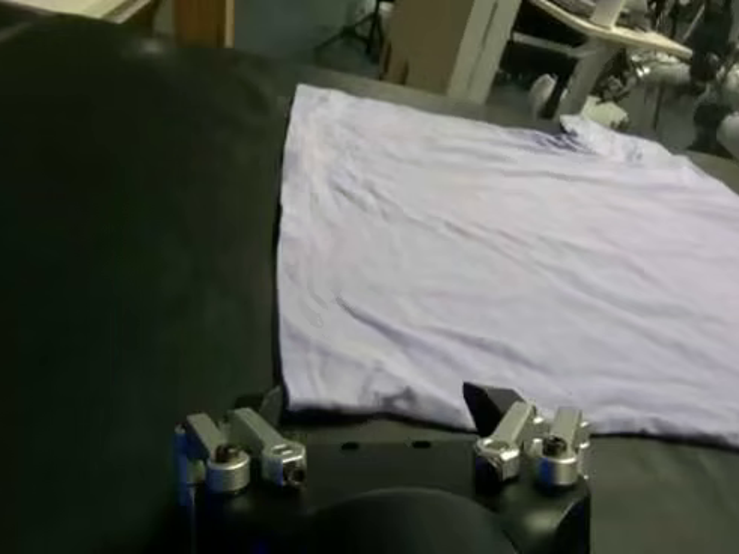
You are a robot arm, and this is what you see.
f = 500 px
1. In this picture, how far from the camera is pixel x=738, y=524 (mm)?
254 mm.
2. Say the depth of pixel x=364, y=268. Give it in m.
0.335 m.
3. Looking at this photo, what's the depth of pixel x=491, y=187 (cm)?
46.9 cm.
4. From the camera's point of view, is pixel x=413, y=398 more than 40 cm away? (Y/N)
N.
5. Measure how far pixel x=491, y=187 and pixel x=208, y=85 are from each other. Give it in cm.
30.6 cm.
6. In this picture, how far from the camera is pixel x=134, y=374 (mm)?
236 mm.
